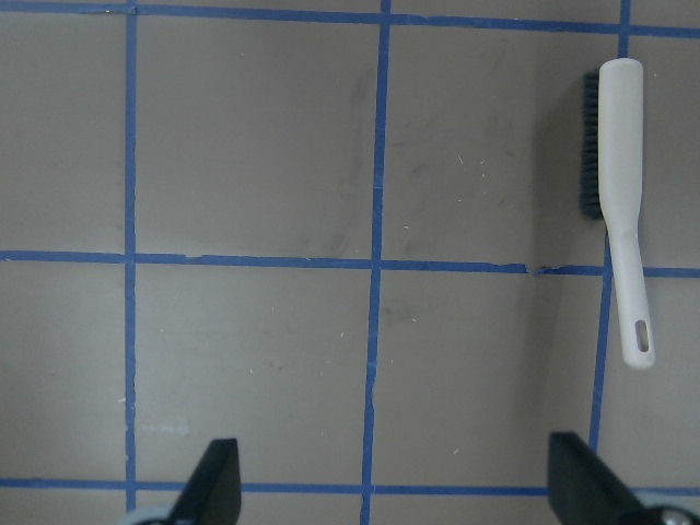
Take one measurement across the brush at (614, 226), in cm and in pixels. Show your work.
Real size ~ 23.6 cm
Edges: (608, 61), (619, 327)
Size in the image = sqrt((619 - 608)**2 + (327 - 61)**2) = 266 px
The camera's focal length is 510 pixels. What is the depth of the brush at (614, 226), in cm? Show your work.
Distance from the camera = focal length * real size / size in the image = 510 * 23.6 / 266 = 45.2 cm
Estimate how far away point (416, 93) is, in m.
0.491
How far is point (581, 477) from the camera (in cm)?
12.4
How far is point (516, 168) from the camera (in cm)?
50.1
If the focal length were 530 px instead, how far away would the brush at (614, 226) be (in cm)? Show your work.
Distance from the camera = focal length * real size / size in the image = 530 * 23.6 / 266 = 47.0 cm
